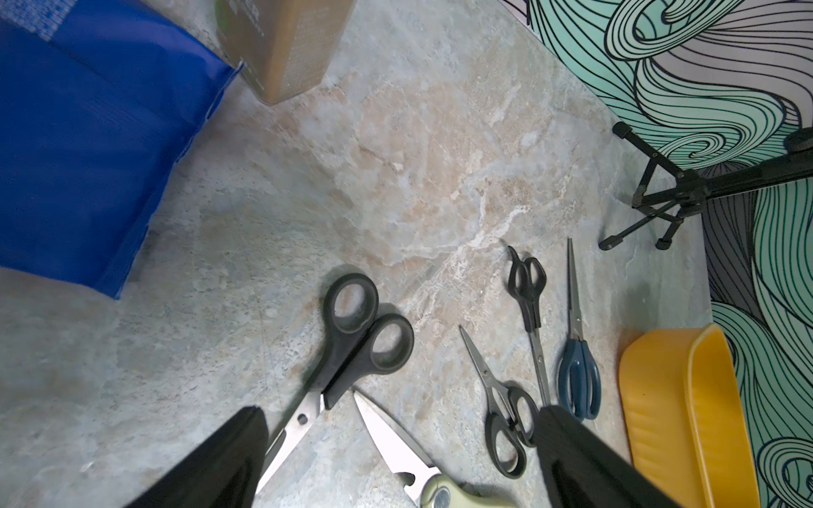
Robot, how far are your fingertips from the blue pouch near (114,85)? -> Straight-line range from the fingertips to the blue pouch: 15.9 centimeters.
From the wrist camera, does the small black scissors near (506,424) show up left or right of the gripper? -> From the hand's current position, the small black scissors near (506,424) are to the right.
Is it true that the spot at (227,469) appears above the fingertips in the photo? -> No.
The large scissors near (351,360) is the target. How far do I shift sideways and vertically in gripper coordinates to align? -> To line the gripper up with the large scissors near (351,360) in its own frame, it should move 2.8 centimeters to the left and 3.3 centimeters down.
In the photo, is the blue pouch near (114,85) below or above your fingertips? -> The blue pouch near (114,85) appears above the fingertips in the photo.
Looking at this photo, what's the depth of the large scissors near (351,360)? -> Looking through the camera, the large scissors near (351,360) are about 16.1 centimeters away.
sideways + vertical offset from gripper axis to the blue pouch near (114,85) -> The alignment correction needed for the blue pouch near (114,85) in the gripper frame is 11.0 centimeters to the left and 9.5 centimeters up.
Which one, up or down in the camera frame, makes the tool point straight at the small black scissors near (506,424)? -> To point right at the small black scissors near (506,424), the image-frame shift for the gripper is down.
